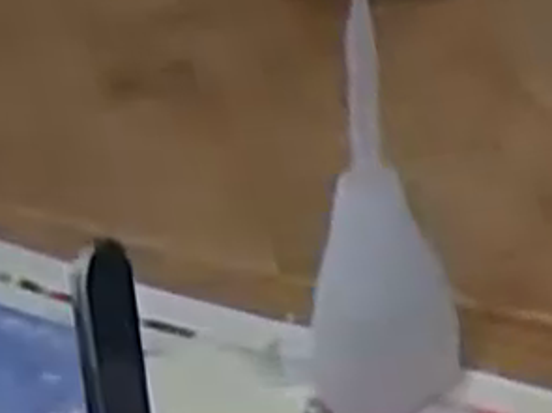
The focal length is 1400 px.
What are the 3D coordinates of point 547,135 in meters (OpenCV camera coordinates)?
(0.079, -0.021, 0.409)

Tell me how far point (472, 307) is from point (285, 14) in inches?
6.46

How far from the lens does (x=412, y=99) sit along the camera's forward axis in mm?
421

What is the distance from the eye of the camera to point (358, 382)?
332 millimetres

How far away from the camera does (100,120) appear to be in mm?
429

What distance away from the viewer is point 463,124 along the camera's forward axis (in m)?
0.41

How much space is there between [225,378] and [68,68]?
0.15 metres

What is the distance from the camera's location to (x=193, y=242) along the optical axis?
0.38 metres

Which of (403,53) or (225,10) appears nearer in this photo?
(403,53)

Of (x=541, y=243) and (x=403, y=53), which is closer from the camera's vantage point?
(x=541, y=243)

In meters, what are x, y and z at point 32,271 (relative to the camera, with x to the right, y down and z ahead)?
(-0.067, 0.018, 0.384)

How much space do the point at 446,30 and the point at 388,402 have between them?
0.539 feet

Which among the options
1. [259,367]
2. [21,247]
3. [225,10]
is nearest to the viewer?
[259,367]

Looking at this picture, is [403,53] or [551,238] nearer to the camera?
[551,238]

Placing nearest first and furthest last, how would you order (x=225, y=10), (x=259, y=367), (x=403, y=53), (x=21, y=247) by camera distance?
(x=259, y=367) → (x=21, y=247) → (x=403, y=53) → (x=225, y=10)

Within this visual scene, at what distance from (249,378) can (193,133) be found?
104 millimetres

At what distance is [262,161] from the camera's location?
0.41 meters

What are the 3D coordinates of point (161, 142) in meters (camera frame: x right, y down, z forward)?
(-0.034, -0.019, 0.419)

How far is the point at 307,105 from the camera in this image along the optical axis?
43.6cm

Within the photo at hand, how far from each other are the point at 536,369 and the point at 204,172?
0.390 ft

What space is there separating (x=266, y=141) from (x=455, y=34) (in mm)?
77

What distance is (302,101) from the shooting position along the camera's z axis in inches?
17.26

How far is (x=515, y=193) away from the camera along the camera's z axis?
388 mm
